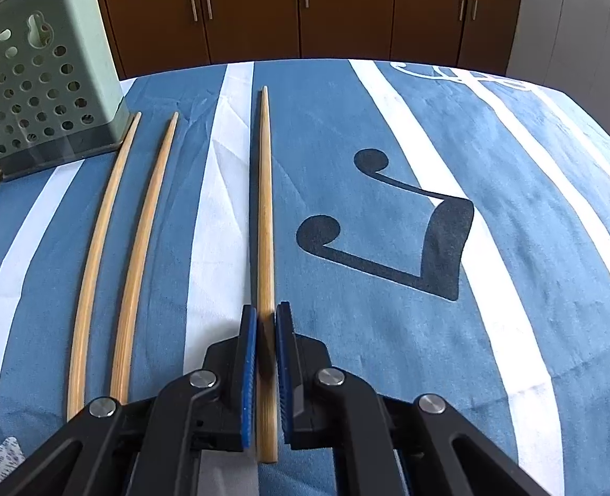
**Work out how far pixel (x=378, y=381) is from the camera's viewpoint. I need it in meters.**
About 0.113 m

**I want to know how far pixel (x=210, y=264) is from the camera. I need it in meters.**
About 0.143 m

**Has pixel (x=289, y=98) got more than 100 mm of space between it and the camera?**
Yes

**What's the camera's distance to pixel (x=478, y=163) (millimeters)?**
About 200 mm

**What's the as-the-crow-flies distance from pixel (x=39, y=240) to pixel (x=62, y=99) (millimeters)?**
About 97 mm

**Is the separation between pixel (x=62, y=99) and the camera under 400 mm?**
Yes

